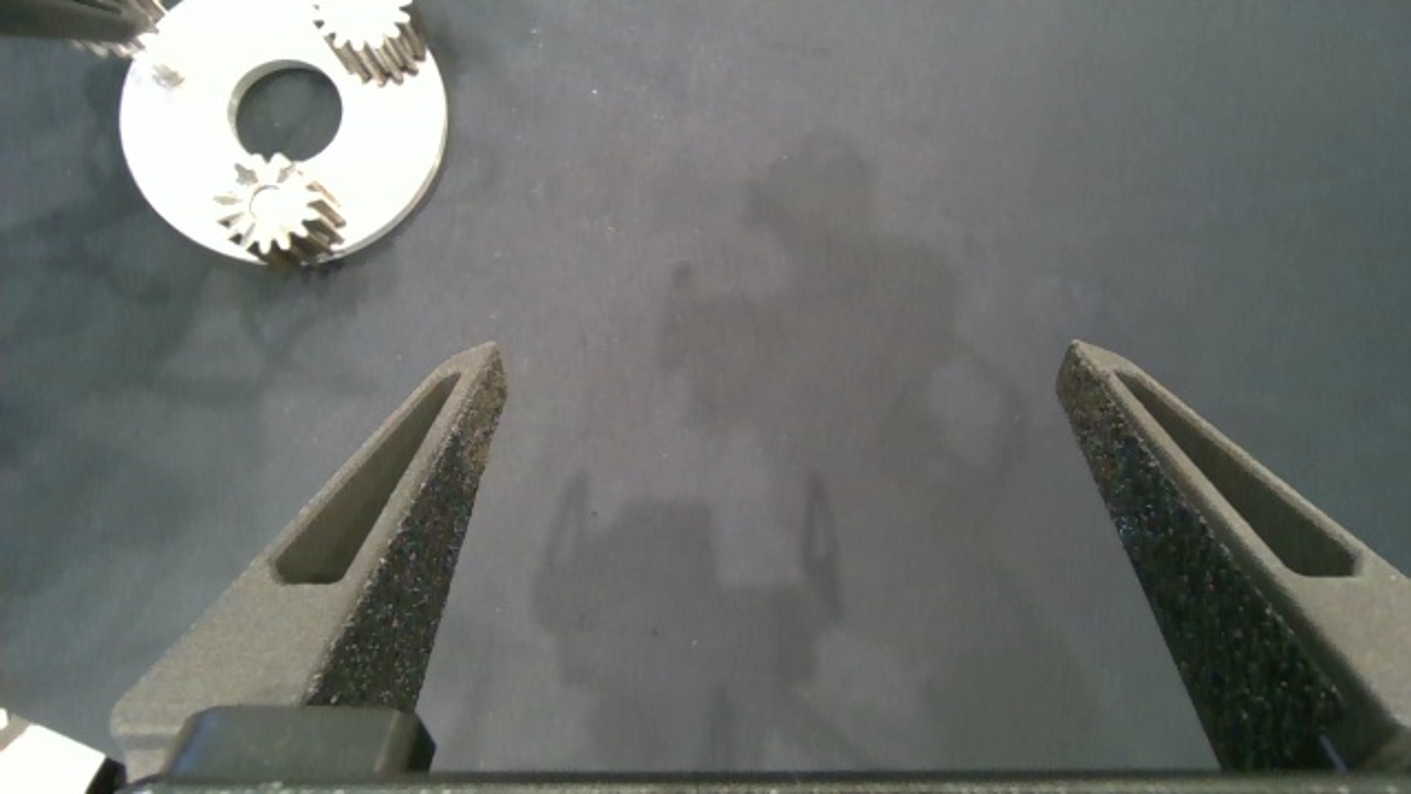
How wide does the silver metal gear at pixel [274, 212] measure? 1.8in.
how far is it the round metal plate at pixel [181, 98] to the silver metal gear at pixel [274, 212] 2.9in.
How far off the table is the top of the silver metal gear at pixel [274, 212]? 0.8in.
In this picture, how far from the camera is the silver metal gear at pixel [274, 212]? 11.8in.
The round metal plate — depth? 12.3in.
